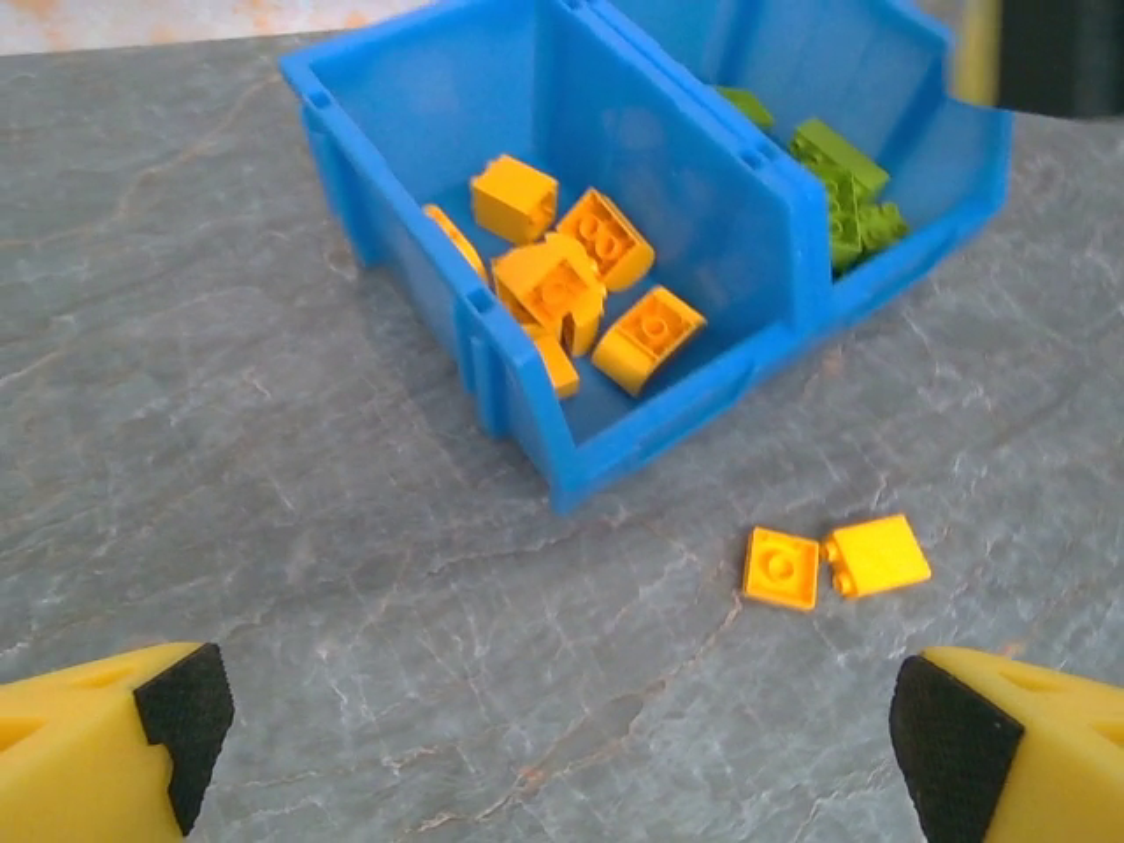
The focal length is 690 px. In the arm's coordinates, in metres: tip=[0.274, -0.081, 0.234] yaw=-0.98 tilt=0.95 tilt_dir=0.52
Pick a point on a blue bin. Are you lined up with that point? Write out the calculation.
Blue bin: at (668, 431)
Spot straight below the gripper: (518, 758)
Offset right in the picture ≈ 0.065 m
Offset up in the picture ≈ 0.133 m
Picture right, in the arm's axes = (cos(yaw), sin(yaw)) = (cos(-0.98), sin(-0.98)) = (0.557, -0.830)
Picture up, in the arm's axes = (-sin(yaw), cos(yaw)) = (0.830, 0.557)
Move = offset right · picture right + offset up · picture up = 0.065 · (0.557, -0.830) + 0.133 · (0.830, 0.557) = (0.147, 0.020) m
Goal = tip + move = (0.274, -0.081) + (0.147, 0.020) = (0.421, -0.061) m
Distance to move = √(0.147² + 0.020²) = 0.148 m
Lined up (within 0.02 m)? 0.148 ≥ 0.02, so no
